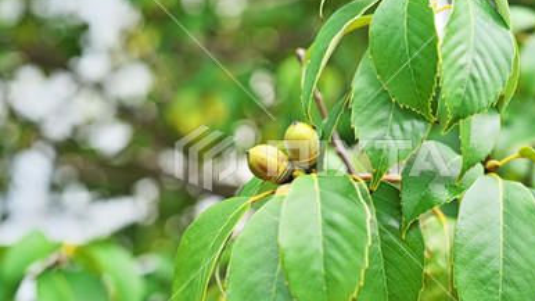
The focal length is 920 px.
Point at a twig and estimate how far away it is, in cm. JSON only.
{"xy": [334, 133], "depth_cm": 43.8}
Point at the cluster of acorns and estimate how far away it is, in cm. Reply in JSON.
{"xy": [287, 160], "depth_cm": 40.4}
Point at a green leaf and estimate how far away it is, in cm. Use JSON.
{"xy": [501, 254], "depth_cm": 36.9}
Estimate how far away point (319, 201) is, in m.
0.356
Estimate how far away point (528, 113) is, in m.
0.613
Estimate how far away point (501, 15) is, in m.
0.389
